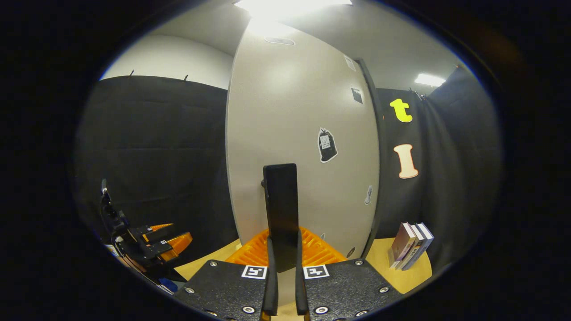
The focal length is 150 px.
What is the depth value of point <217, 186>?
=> 75.8 centimeters.
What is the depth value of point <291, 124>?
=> 16.3 centimeters.
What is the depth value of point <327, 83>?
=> 19.8 centimeters.
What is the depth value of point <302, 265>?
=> 7.7 centimeters.
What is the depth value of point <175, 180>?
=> 57.0 centimeters.
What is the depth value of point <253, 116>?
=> 13.8 centimeters.
